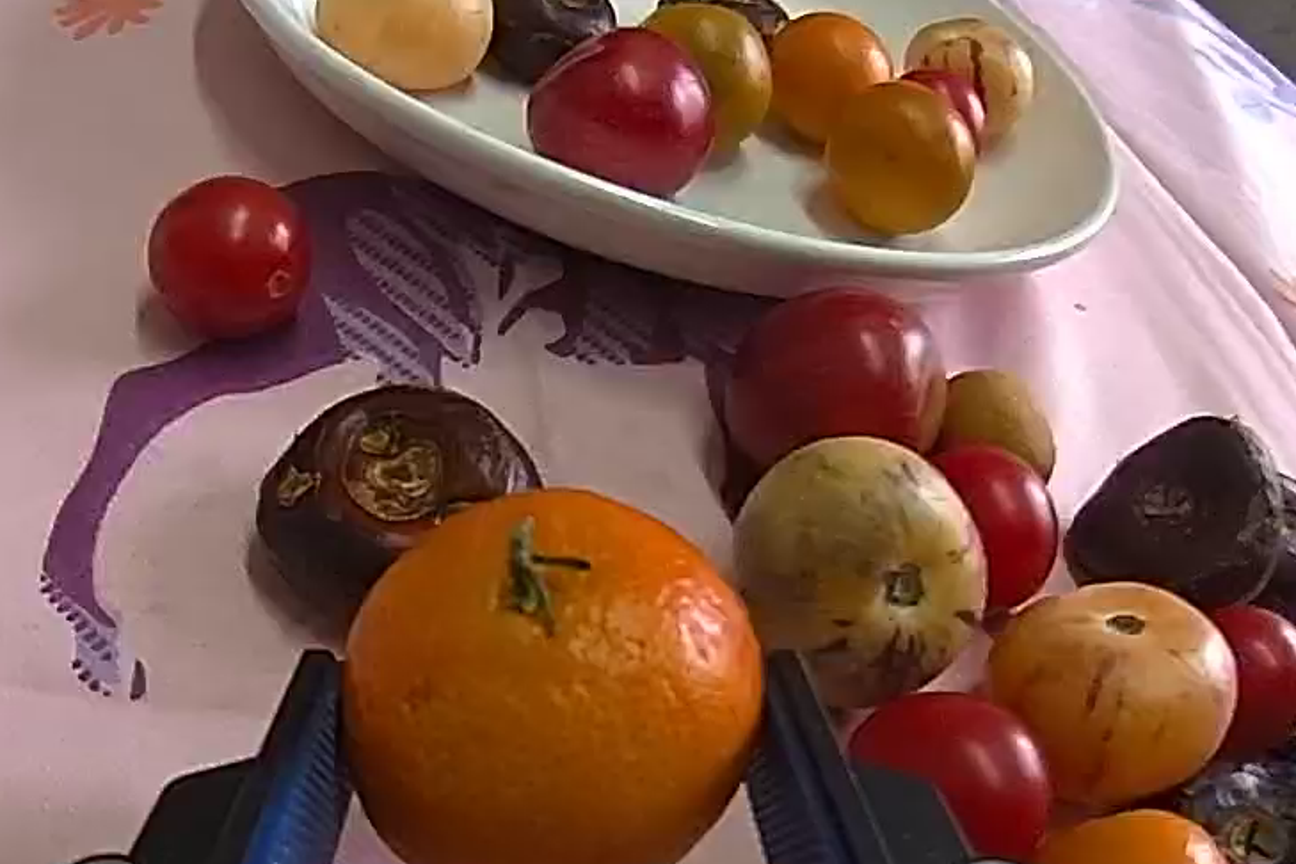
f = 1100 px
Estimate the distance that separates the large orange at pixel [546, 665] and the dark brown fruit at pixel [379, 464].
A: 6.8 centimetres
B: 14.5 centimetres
A
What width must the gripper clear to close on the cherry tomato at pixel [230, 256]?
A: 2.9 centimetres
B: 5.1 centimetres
A
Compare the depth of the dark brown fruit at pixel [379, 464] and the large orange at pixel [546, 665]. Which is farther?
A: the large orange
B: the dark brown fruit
B
